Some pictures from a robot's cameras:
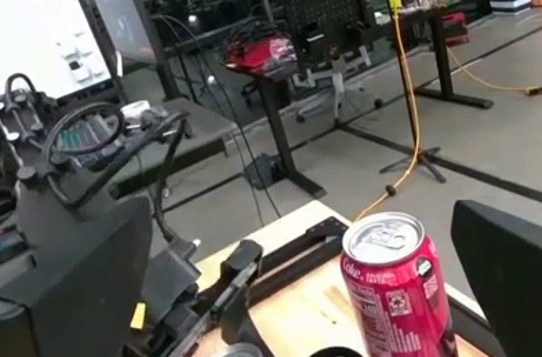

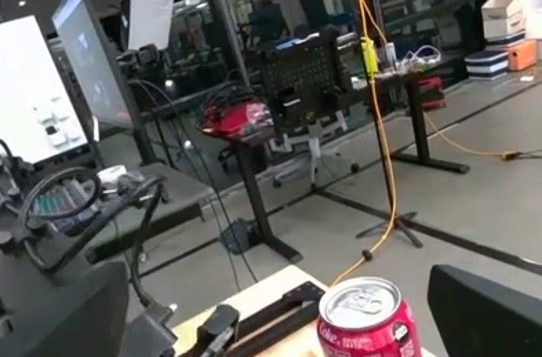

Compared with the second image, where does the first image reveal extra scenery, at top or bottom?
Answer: bottom
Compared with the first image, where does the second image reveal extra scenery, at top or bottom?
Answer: top
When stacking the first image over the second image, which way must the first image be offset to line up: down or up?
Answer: down
